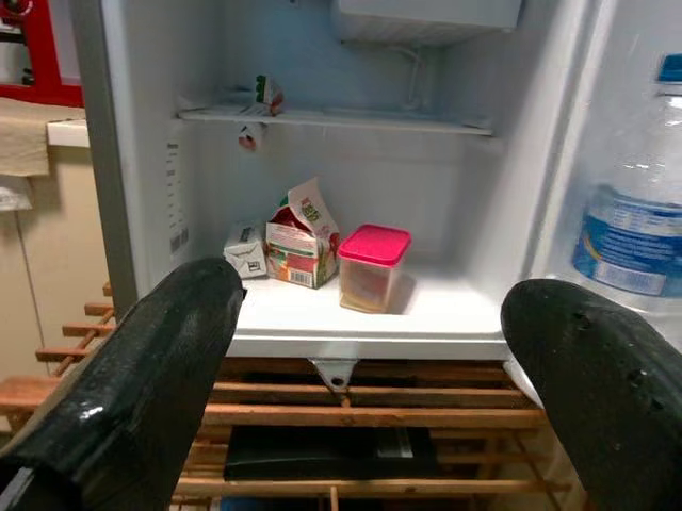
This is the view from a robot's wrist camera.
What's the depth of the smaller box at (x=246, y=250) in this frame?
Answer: About 0.489 m.
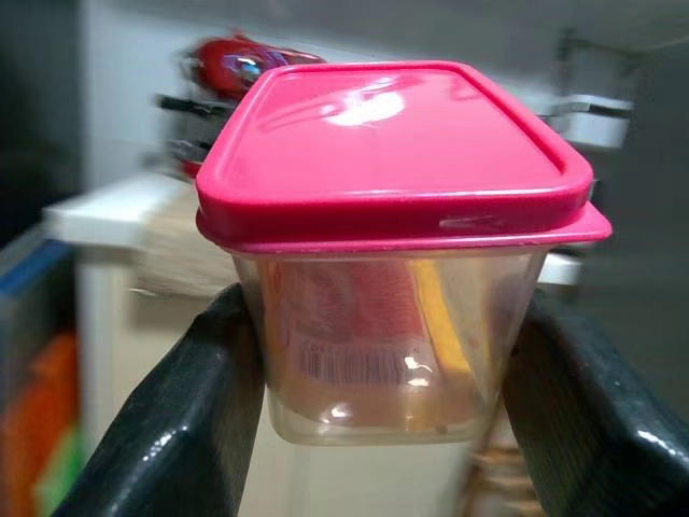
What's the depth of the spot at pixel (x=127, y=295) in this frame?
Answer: About 0.547 m.
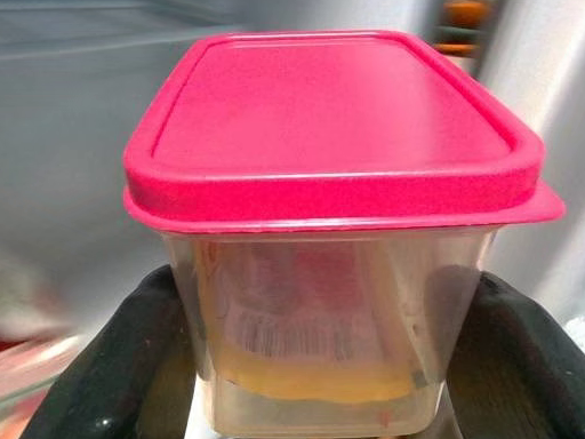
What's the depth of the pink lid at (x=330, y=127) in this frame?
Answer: About 0.079 m.
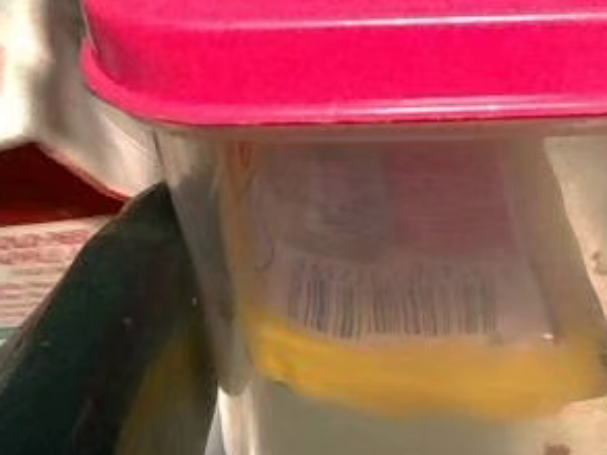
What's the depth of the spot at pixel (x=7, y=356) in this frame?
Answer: About 0.069 m.
